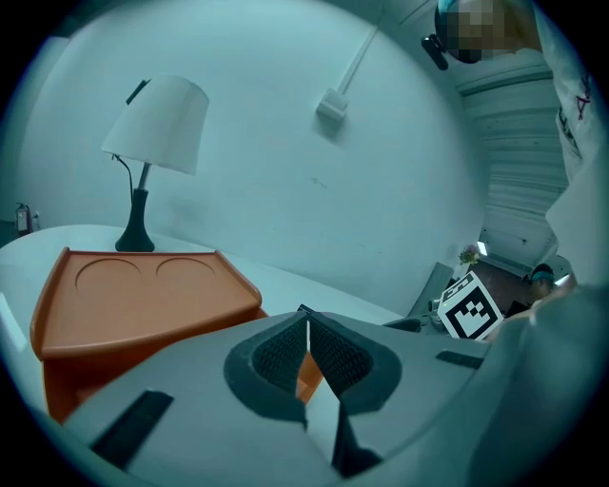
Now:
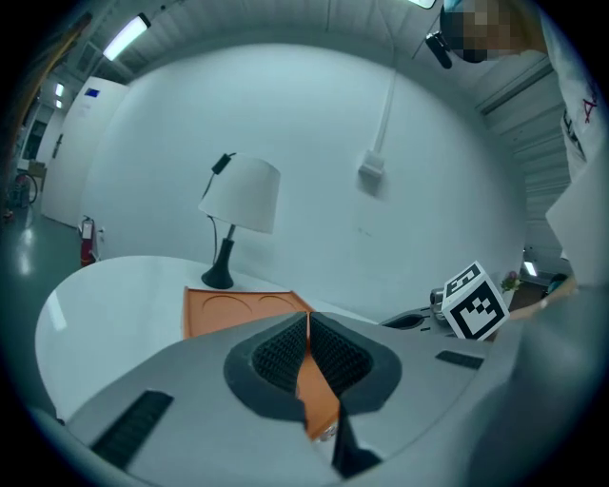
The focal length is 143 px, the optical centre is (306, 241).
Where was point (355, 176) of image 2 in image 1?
[312, 116]
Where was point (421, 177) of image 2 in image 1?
[388, 131]
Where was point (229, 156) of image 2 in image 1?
[147, 81]
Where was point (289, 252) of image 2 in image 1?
[226, 206]
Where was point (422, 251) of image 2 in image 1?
[383, 211]
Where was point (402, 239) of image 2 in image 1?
[362, 194]
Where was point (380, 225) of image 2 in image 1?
[338, 176]
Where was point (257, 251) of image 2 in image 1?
[186, 207]
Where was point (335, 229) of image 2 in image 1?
[283, 177]
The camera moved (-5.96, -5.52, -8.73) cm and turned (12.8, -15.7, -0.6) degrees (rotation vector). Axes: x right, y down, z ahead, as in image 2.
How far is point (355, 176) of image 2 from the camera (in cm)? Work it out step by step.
Same point in image 1: (312, 116)
Lens distortion: too large to triangulate
Estimated depth ~ 53.2 cm
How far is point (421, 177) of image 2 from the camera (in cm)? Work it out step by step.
Same point in image 1: (388, 131)
Lens distortion: too large to triangulate
Estimated depth ~ 53.2 cm
